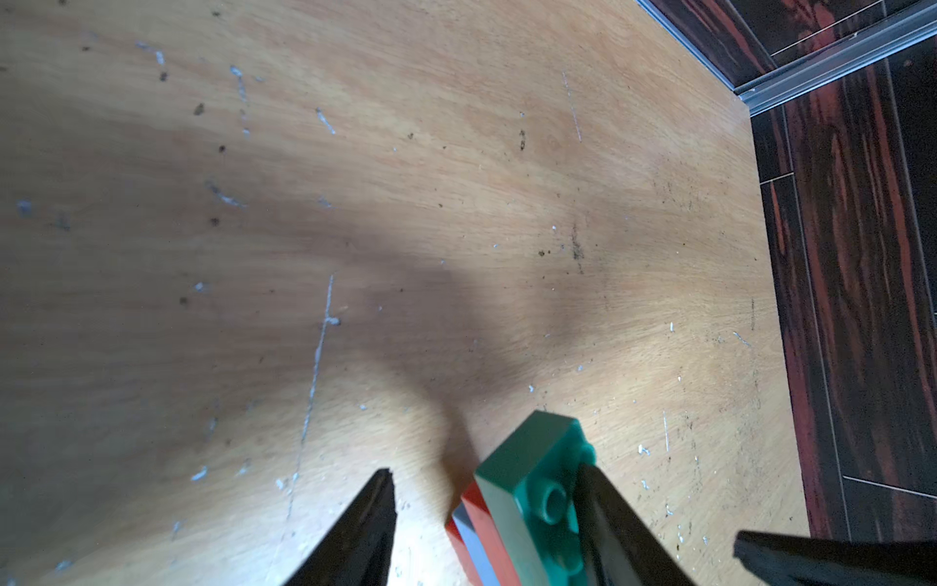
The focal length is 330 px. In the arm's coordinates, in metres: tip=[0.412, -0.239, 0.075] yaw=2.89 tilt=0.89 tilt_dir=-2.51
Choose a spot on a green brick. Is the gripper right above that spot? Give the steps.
Green brick: pixel (525, 505)
Going straight down, the gripper lands at: (478, 482)
Gap right in the image ≈ 0.005 m
Gap up in the image ≈ -0.002 m
Image right, in the arm's axes = (cos(yaw), sin(yaw)) = (cos(2.89), sin(2.89)) = (-0.969, 0.249)
Image up, in the arm's axes = (-sin(yaw), cos(yaw)) = (-0.249, -0.969)
Move = gap right * image right + gap up * image up = 0.005 * (-0.969, 0.249) + (-0.002) * (-0.249, -0.969) = (-0.004, 0.003) m
Target = tip + move = (0.412, -0.239) + (-0.004, 0.003) = (0.408, -0.236) m
Distance to move = sqrt((-0.004)^2 + 0.003^2) = 0.005 m
Lined up (within 0.02 m)? 0.005 < 0.02, so yes
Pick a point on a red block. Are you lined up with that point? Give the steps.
Red block: pixel (492, 552)
Going straight down, the gripper lands at: (478, 482)
Gap right in the image ≈ 0.023 m
Gap up in the image ≈ -0.031 m
Image right, in the arm's axes = (cos(yaw), sin(yaw)) = (cos(2.89), sin(2.89)) = (-0.969, 0.249)
Image up, in the arm's axes = (-sin(yaw), cos(yaw)) = (-0.249, -0.969)
Move = gap right * image right + gap up * image up = 0.023 * (-0.969, 0.249) + (-0.031) * (-0.249, -0.969) = (-0.015, 0.036) m
Target = tip + move = (0.412, -0.239) + (-0.015, 0.036) = (0.397, -0.203) m
Distance to move = sqrt((-0.015)^2 + 0.036^2) = 0.039 m
Lined up (within 0.02 m)? 0.039 >= 0.02, so no
